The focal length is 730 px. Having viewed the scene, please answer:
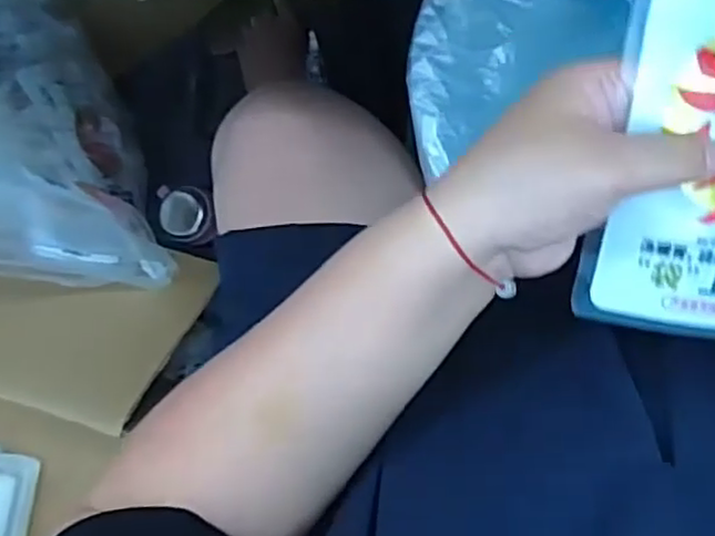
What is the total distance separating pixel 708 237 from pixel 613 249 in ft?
0.14

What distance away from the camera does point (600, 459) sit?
1.006 ft

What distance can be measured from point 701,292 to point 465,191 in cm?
12.6

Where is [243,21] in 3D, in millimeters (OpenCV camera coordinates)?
(-150, -328, 976)

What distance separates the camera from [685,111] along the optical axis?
0.31 m

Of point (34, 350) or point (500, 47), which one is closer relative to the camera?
point (500, 47)

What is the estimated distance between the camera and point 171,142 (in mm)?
1027

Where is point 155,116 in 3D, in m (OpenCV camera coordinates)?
(-0.269, -0.205, 1.005)

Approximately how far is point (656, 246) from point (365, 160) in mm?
257

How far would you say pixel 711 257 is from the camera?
1.050ft

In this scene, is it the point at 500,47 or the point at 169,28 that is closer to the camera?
the point at 500,47

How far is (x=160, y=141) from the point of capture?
101.5 centimetres

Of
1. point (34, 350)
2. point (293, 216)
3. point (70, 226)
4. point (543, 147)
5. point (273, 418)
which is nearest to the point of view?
point (543, 147)

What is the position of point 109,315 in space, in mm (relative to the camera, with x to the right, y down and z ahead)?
(-324, 60, 1002)

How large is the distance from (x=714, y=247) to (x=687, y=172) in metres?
0.04

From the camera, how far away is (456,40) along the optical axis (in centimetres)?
53.0

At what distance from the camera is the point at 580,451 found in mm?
313

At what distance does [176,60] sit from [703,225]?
2.775ft

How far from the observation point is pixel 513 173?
290mm

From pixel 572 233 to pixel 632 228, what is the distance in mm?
41

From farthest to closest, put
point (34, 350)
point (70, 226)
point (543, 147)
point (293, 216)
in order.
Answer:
point (34, 350), point (70, 226), point (293, 216), point (543, 147)

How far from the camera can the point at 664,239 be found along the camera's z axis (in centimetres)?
32.2

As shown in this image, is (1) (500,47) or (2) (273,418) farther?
(1) (500,47)
